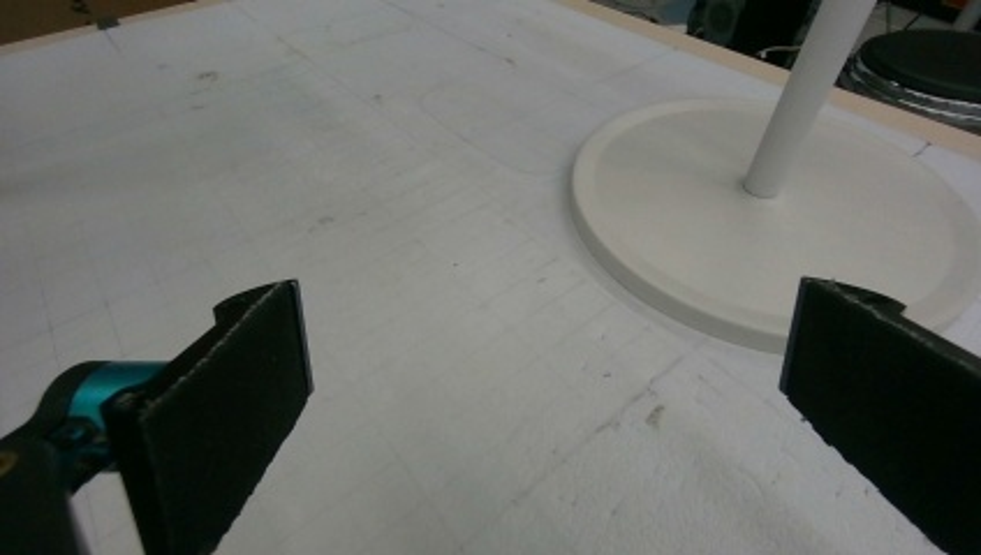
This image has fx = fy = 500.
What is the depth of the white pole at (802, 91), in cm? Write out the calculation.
True size ≈ 1.7 cm
Opposite edges: (787, 84), (822, 102)
Apparent size = √((822 - 787)² + (102 - 84)²) = 39 px
Depth = focal length · true size / apparent size = 500 · 1.7 / 39 = 21.8 cm
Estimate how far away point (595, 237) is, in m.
0.253
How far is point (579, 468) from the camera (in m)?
0.181
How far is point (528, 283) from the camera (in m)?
0.246
